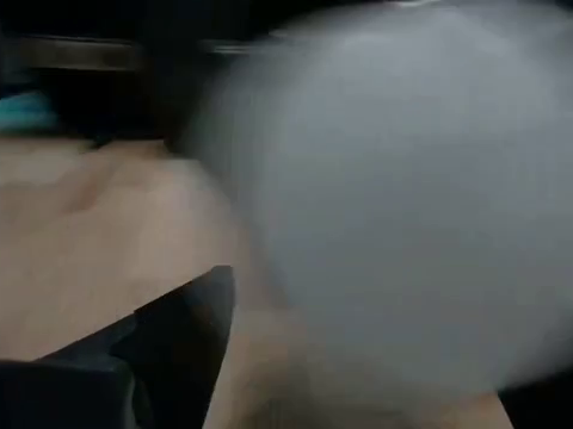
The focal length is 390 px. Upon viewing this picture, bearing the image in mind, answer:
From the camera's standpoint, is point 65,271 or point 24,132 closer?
point 65,271

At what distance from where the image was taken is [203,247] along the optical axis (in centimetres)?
28.8

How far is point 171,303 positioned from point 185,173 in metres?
0.346

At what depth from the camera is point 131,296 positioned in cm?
23.5

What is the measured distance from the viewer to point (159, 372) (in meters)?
0.068

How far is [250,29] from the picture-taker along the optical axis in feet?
0.350

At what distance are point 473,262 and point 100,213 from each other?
312 mm

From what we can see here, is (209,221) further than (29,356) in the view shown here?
Yes

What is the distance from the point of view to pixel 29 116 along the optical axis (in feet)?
1.469

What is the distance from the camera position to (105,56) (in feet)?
0.412

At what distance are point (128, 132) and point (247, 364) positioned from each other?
0.399 feet

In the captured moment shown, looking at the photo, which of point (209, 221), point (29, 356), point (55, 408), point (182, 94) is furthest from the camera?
point (209, 221)

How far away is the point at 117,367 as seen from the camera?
0.058 meters

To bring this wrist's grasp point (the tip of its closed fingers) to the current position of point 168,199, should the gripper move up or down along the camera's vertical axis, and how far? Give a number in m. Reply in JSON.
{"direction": "up", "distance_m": 0.032}

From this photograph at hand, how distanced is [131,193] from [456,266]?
0.339m

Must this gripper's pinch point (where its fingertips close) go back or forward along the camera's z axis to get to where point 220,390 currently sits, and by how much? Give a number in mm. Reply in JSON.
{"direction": "forward", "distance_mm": 72}

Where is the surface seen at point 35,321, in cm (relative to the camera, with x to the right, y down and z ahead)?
(-13.2, 5.6, 21.1)

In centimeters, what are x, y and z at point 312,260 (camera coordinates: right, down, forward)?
(0.4, 0.8, 6.5)

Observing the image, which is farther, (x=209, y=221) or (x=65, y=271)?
(x=209, y=221)

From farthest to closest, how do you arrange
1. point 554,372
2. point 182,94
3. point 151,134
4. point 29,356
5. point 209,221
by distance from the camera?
1. point 209,221
2. point 29,356
3. point 151,134
4. point 182,94
5. point 554,372

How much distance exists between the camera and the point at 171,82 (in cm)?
11.7

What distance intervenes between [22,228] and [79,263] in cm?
7.0

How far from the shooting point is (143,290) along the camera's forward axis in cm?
24.0

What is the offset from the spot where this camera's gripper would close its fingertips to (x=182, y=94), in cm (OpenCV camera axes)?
(-4.8, -5.4, 0.8)

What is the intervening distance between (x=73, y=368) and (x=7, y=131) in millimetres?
531

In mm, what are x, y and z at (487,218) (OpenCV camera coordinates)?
(34, 1, 63)

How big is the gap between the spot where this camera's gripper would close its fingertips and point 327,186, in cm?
5.1
